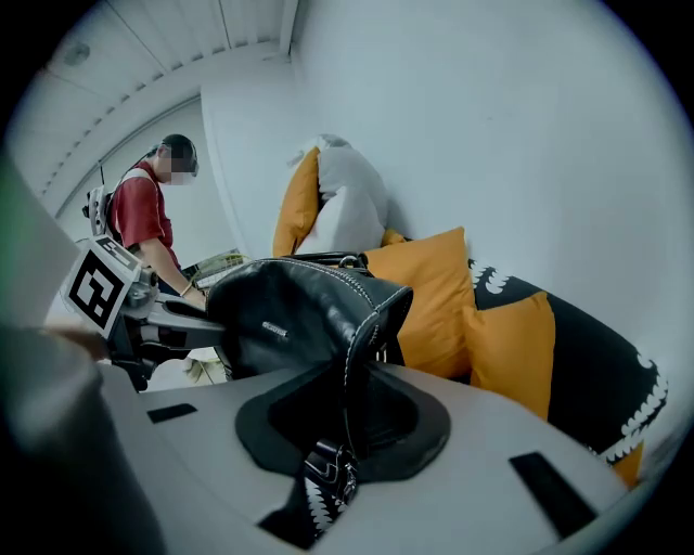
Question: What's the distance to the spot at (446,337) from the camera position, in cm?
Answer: 33 cm or so.

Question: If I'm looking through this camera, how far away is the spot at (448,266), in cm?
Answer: 34 cm, roughly.

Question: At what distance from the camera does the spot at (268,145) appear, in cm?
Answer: It's 120 cm away.

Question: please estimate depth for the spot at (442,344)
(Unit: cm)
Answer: About 33 cm.

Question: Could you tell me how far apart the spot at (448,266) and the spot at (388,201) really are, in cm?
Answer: Around 45 cm, point to point.

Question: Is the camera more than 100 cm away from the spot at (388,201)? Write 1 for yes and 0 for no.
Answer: 0

